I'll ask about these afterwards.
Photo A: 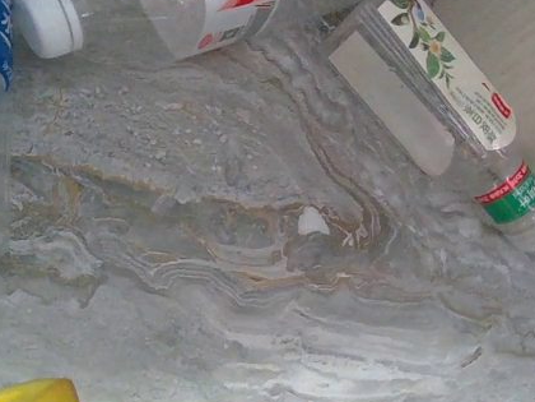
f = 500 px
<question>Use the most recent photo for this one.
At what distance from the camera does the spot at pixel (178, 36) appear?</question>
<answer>About 259 millimeters from the camera.</answer>
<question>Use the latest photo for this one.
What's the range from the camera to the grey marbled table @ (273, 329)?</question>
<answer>The grey marbled table @ (273, 329) sits about 274 millimeters away.</answer>
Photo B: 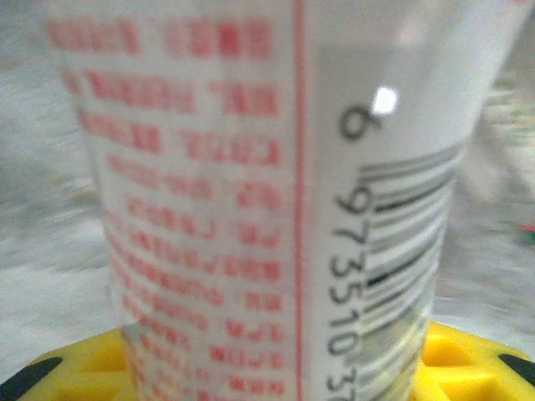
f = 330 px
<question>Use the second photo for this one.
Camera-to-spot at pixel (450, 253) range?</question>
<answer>The spot at pixel (450, 253) sits about 300 millimeters away.</answer>
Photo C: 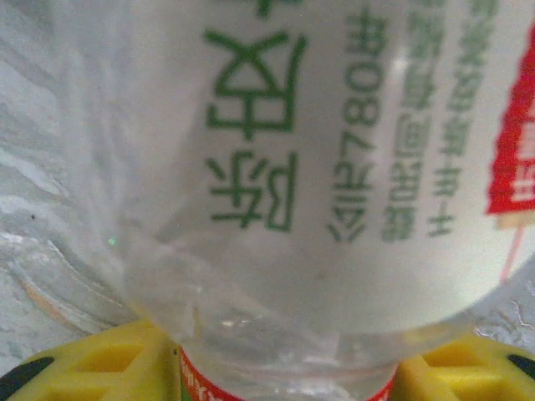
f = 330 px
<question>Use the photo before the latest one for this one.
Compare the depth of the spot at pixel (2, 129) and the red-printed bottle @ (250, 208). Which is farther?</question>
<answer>the spot at pixel (2, 129)</answer>
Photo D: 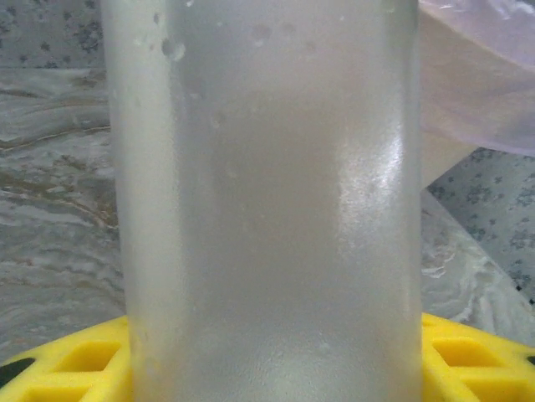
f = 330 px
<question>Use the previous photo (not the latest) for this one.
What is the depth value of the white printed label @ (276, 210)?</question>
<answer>About 57 millimeters from the camera.</answer>
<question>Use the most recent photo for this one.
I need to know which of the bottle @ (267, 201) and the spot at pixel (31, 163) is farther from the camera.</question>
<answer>The spot at pixel (31, 163), by depth.</answer>
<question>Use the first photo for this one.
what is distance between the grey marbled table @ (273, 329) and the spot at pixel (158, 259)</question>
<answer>My estimate is 73 millimeters.</answer>
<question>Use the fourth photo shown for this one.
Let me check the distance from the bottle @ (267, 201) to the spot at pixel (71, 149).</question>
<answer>~409 millimeters</answer>
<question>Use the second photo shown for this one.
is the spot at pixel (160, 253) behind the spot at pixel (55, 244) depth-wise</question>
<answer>No.</answer>
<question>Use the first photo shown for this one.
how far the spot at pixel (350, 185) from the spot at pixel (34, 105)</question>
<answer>Around 185 millimeters, point to point.</answer>
